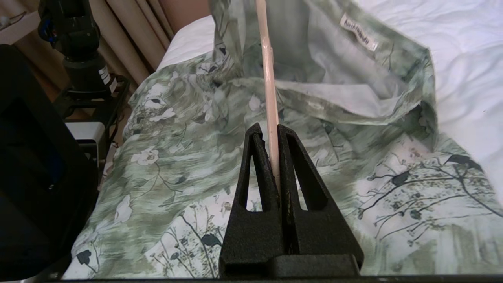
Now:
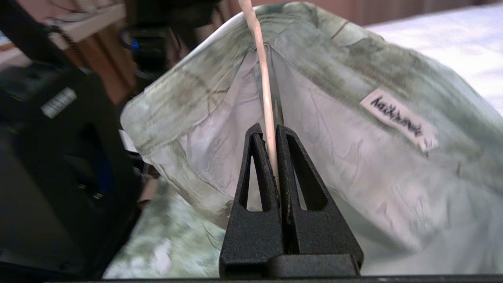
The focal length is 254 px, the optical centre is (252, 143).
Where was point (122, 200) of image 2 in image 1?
[77, 184]
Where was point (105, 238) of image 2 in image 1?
[67, 221]
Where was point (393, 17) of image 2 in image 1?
out of view
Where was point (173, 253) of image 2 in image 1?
[134, 205]
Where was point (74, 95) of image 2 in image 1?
out of view
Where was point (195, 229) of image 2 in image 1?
[152, 182]
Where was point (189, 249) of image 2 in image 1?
[149, 198]
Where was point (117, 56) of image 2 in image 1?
[48, 67]
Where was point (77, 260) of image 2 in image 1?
[40, 243]
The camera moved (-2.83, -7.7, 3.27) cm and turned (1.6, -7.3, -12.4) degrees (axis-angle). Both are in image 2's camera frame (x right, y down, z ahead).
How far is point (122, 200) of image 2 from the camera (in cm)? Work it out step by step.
In image 1: (77, 184)
Lens distortion: small
Without the rotation = (77, 184) rotated by (-1.6, 7.3, 12.4) degrees = (116, 155)
Shift in y = 155 - 200 = -45 px
Pixels from centre = 155 - 143 = 12 px
Depth = (focal length * move down - pixels from centre * move ahead) / shift = (254 * (-7.7) - 12 * 3.27) / (-45) = (-1955.8 - 39.24) / (-45) = -1995.04 / (-45) = 44.3 cm
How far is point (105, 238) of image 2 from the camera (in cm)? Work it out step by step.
In image 1: (67, 221)
Lens distortion: small
Without the rotation = (67, 221) rotated by (-1.6, 7.3, 12.4) degrees = (100, 187)
Shift in y = 187 - 238 = -51 px
Pixels from centre = 187 - 143 = 44 px
Depth = (focal length * move down - pixels from centre * move ahead) / shift = (254 * (-7.7) - 44 * 3.27) / (-51) = (-1955.8 - 143.88) / (-51) = -2099.68 / (-51) = 41.2 cm
